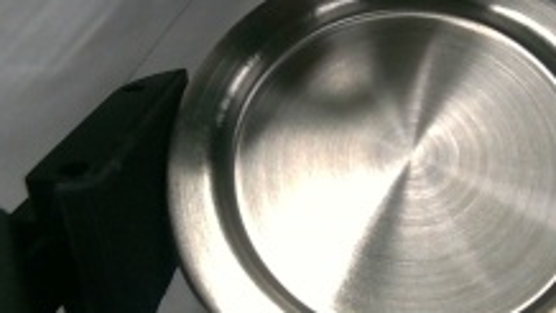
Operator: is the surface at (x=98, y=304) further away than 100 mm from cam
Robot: Nope.
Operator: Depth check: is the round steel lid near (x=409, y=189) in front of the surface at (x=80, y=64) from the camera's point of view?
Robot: Yep.
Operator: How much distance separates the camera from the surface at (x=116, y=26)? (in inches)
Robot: 6 in.
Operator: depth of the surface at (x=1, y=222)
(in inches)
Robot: 3 in.
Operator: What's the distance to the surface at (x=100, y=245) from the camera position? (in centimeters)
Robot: 8 cm.
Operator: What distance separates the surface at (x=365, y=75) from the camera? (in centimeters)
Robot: 8 cm.
